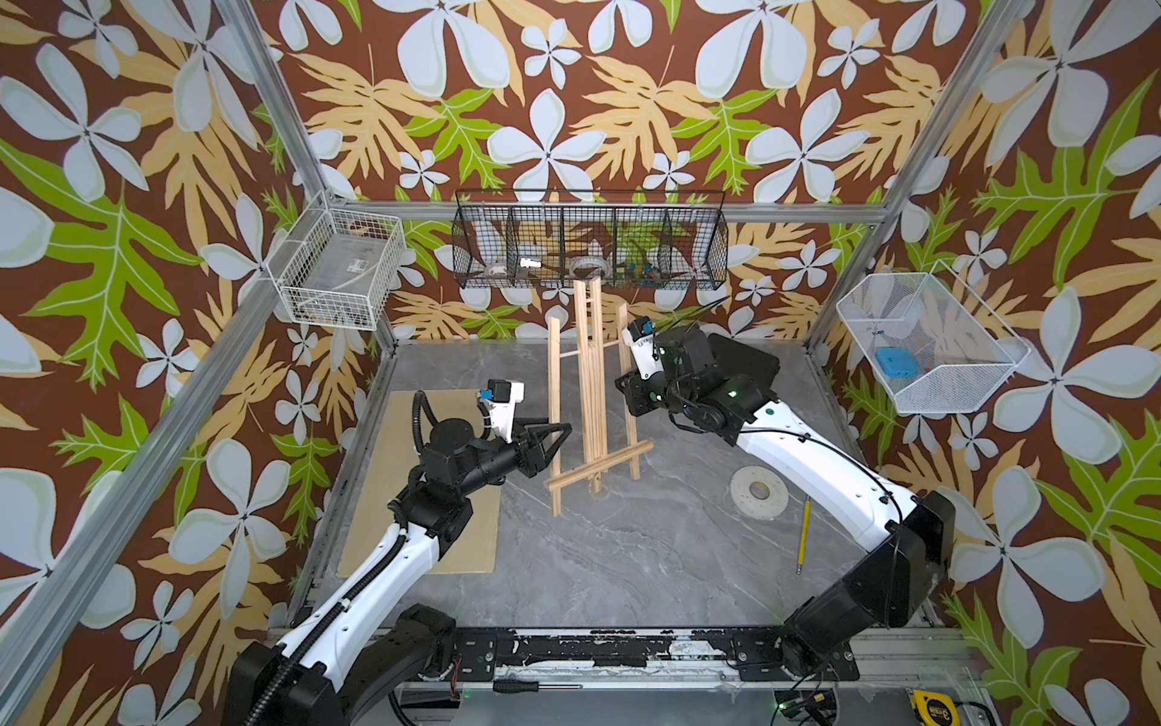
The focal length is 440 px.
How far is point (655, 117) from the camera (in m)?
0.819
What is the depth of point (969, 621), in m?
0.763
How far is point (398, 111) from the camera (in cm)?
81.2
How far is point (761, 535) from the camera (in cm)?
89.7
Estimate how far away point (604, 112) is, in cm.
81.2
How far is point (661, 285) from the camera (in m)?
0.980
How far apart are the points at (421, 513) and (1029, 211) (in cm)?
97.7
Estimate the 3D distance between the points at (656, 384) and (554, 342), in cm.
16.8
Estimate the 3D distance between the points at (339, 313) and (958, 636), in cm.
124.9
